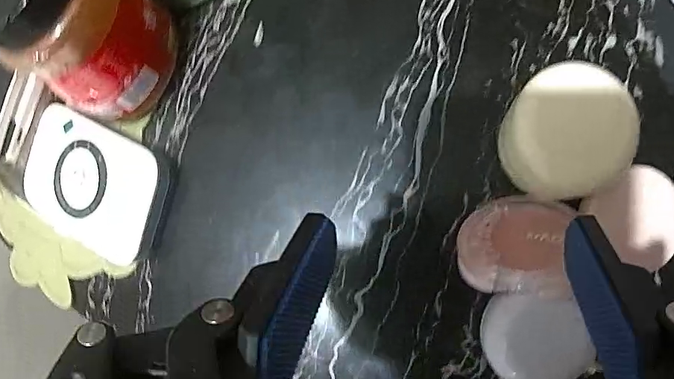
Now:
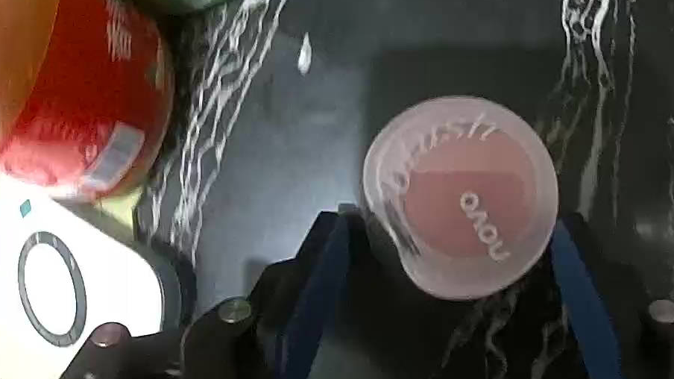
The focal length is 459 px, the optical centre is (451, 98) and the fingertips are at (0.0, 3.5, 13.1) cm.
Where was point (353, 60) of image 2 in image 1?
[286, 39]
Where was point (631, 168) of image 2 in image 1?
[456, 112]
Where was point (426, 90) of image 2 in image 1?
[327, 58]
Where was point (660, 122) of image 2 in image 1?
[480, 83]
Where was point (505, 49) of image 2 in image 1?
[378, 34]
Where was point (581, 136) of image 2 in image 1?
[421, 88]
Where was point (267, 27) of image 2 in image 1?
[237, 18]
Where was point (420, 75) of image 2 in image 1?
[324, 49]
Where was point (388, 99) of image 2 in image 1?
[304, 63]
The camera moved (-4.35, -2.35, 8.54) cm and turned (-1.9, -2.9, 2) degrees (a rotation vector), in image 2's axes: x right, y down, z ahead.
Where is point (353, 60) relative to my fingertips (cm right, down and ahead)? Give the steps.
Match in image 1: (286, 39)
Lens distortion: too large to triangulate
Estimated depth: about 14.4 cm
Right of the camera = (x - centre x) * depth / focal length = (353 - 451) * 14.4 / 459 = -3.1 cm
Down from the camera = (y - centre y) * depth / focal length = (60 - 98) * 14.4 / 459 = -1.2 cm
Offset = (right, down, depth) - fingertips = (-3.1, -1.2, 14.4) - (0.0, 3.5, 13.1) = (-3.1, -4.7, 1.3) cm
Between the fingers? no
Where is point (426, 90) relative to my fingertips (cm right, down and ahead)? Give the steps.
Match in image 1: (327, 58)
Lens distortion: too large to triangulate
Estimated depth: about 14.2 cm
Right of the camera = (x - centre x) * depth / focal length = (426 - 451) * 14.2 / 459 = -0.8 cm
Down from the camera = (y - centre y) * depth / focal length = (90 - 98) * 14.2 / 459 = -0.2 cm
Offset = (right, down, depth) - fingertips = (-0.8, -0.2, 14.2) - (0.0, 3.5, 13.1) = (-0.8, -3.7, 1.1) cm
Between the fingers? no
